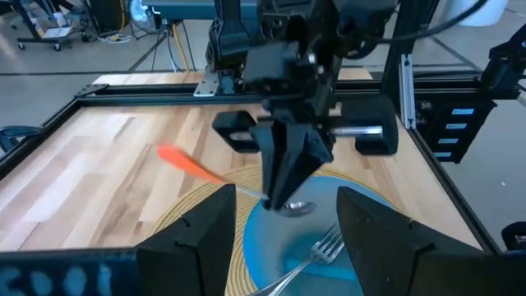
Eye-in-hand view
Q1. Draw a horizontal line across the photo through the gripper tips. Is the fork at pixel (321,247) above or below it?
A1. below

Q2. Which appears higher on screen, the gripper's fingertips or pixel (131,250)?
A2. the gripper's fingertips

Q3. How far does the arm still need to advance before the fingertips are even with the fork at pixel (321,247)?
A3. 6.6 inches

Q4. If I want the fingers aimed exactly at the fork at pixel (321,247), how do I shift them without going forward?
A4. 2.3 inches to the right; 6.6 inches down

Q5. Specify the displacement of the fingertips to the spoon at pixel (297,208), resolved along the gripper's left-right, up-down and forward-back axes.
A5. 1.0 inches to the right; 4.1 inches down; 6.2 inches forward

